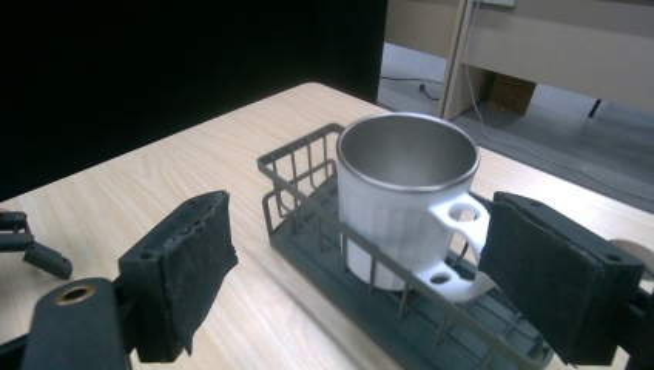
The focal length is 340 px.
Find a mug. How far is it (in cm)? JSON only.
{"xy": [401, 195], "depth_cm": 17.9}
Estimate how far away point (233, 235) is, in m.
0.355
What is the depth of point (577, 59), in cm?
132.1
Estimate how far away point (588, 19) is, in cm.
124.1
